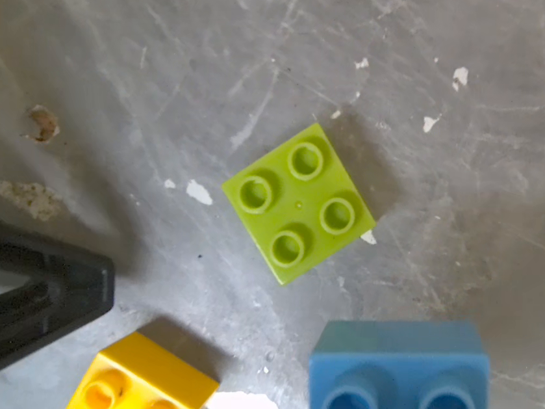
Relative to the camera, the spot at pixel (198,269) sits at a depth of 153 mm.
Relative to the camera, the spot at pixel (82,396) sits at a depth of 137 mm.
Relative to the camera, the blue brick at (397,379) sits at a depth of 73 mm.
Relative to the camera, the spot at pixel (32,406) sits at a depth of 166 mm.
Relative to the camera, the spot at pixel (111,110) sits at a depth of 157 mm.
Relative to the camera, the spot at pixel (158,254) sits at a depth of 155 mm.
